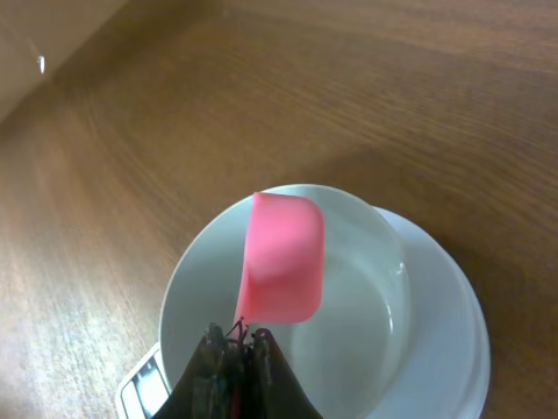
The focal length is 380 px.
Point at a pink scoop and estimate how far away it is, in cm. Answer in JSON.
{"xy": [284, 250], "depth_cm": 10.7}
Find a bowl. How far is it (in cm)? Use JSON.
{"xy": [343, 348], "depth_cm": 18.1}
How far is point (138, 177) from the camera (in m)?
0.427
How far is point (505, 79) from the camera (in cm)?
26.9
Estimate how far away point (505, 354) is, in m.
0.186
